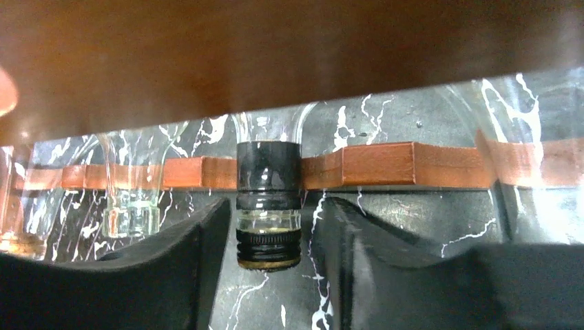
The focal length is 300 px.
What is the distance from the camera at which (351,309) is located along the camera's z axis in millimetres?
63

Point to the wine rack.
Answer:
(275, 62)

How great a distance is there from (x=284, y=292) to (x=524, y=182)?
120 mm

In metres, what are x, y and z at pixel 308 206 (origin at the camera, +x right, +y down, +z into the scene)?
(0.008, 0.021, 0.162)

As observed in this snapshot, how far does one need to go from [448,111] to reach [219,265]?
0.121 m

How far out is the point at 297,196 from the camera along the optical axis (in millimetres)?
131

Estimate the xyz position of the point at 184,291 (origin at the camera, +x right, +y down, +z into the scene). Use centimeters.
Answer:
(-2.5, 2.9, 6.9)

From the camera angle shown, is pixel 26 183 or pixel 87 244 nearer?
pixel 26 183

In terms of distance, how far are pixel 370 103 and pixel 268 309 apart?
12.4 cm

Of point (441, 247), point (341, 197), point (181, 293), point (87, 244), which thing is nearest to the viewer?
point (181, 293)

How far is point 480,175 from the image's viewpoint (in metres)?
0.109

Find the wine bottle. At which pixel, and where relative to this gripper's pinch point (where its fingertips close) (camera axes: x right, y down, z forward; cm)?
(268,206), offset (-0.2, -0.2, -2.6)

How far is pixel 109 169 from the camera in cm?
16.8

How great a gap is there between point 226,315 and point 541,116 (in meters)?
0.179

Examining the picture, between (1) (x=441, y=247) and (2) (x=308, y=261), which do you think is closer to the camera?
(1) (x=441, y=247)

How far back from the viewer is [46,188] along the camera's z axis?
0.199m

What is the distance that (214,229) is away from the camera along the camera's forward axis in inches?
3.91

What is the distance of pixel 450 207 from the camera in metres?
0.132

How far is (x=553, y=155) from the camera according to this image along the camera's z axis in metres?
0.099
